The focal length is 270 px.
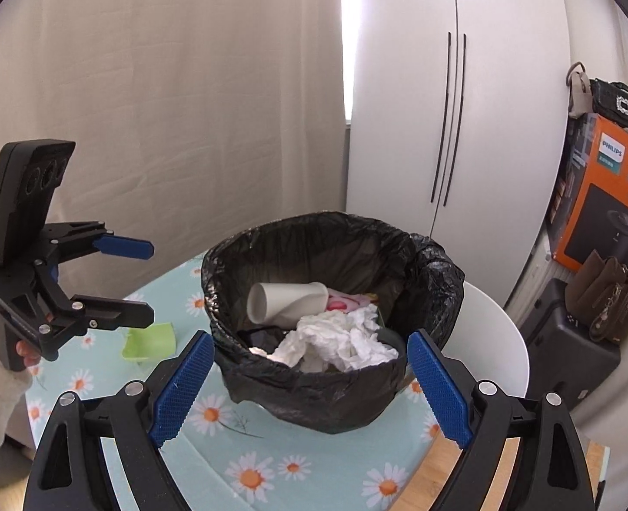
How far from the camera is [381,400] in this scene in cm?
18.1

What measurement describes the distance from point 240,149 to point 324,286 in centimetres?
61.7

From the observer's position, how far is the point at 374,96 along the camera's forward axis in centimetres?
105.6

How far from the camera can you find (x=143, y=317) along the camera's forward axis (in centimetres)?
13.5

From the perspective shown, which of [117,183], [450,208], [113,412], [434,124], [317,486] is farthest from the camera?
[450,208]

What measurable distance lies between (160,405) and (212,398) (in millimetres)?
306

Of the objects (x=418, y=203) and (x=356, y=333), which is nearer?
(x=356, y=333)

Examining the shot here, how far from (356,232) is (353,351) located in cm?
16.1

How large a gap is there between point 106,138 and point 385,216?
1.240 m

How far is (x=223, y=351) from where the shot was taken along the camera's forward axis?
19.5cm

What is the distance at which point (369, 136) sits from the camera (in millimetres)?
1180

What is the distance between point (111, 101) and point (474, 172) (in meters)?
1.264

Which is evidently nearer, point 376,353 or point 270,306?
point 376,353

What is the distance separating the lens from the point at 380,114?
1.087 meters

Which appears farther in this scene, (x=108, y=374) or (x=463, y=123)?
(x=463, y=123)

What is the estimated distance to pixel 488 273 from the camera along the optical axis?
1.075 meters

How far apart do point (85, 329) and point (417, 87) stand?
124.2 cm

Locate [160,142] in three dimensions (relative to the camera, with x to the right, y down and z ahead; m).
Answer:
(-0.406, -0.302, 0.581)

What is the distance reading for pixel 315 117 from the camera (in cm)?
101.1

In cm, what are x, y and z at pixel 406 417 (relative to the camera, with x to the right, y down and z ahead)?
(12.3, 21.2, 29.1)

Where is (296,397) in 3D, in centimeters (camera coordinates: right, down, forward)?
(-1.2, 10.3, 17.5)

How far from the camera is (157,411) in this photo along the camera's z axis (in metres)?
0.060

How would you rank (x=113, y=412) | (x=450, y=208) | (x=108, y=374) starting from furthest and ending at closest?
(x=450, y=208) → (x=108, y=374) → (x=113, y=412)
